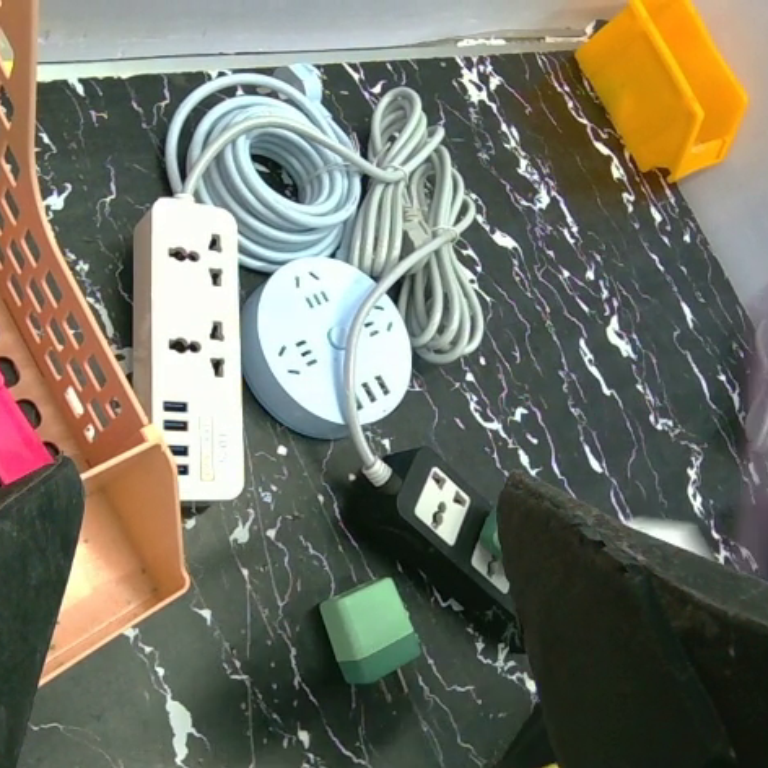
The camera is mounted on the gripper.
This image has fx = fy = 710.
<question>What forward distance along the tool axis separates the fingertips from the green cube located at [366, 622]? Write numbers in words.</question>
<answer>sixty-five millimetres</answer>
<question>If the hand keeps moving straight where it points, how far until the fingertips are level with the white adapter located at [184, 350]? Write numbers in words.</question>
<answer>one hundred sixty-eight millimetres</answer>
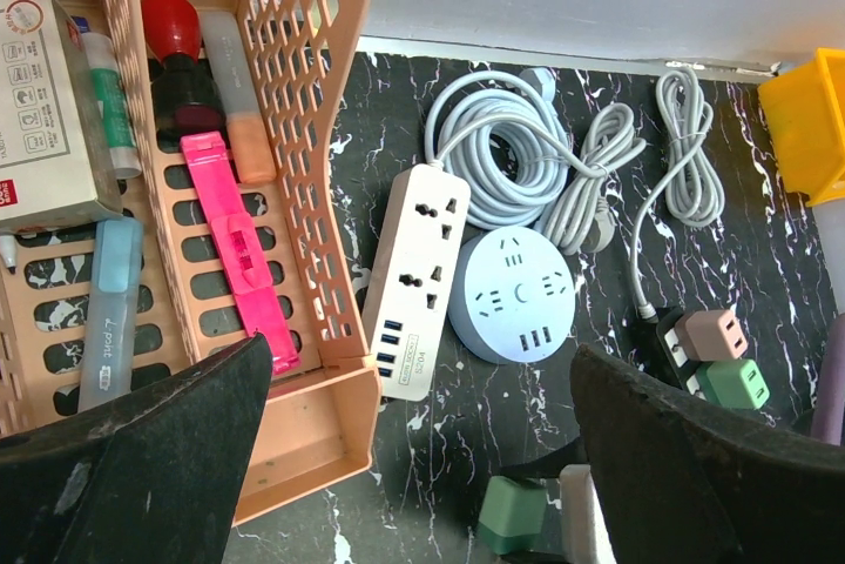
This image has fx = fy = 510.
<question>What forward distance along the tool axis separates the fingertips from the white adapter located at [406, 300]? Write numbers in words.</question>
<answer>one hundred twenty-eight millimetres</answer>
<question>If the hand keeps moving straight where it points, how far until the fingertips are level with the green cube located at [731, 381]? Write numbers in words.</question>
<answer>one hundred thirty-eight millimetres</answer>
